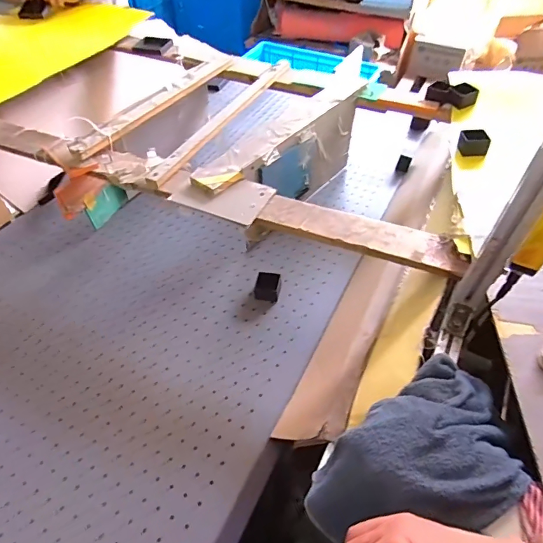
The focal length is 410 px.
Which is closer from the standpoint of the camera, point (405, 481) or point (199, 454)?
point (405, 481)

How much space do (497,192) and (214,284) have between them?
59.2 centimetres

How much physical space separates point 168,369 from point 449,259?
0.515 meters

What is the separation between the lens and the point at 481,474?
41.5 cm

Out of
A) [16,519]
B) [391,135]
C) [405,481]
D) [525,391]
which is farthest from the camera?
[391,135]

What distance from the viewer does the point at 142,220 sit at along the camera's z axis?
1029 millimetres

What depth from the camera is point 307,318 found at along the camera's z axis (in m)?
0.818

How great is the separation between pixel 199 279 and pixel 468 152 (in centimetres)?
61.1

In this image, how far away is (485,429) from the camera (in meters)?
0.459

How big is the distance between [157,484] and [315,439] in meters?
0.246

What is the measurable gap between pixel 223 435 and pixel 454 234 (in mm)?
497

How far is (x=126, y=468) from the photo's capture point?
2.073 feet

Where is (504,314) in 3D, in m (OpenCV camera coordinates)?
(0.309, 0.057, 0.548)

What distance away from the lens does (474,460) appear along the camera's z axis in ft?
1.381

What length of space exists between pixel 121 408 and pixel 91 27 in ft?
4.276

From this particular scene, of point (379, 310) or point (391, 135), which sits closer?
point (379, 310)

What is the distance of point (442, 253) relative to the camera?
0.660 metres

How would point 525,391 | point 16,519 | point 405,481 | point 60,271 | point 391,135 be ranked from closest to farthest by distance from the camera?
point 405,481
point 525,391
point 16,519
point 60,271
point 391,135

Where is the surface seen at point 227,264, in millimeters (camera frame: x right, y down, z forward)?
(-98, -16, 920)

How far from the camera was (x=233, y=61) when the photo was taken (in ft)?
3.806

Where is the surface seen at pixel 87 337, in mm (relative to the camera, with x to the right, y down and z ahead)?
(-353, 127, 792)

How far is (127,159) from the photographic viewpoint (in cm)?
86.6

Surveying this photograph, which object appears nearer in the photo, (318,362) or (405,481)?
(405,481)
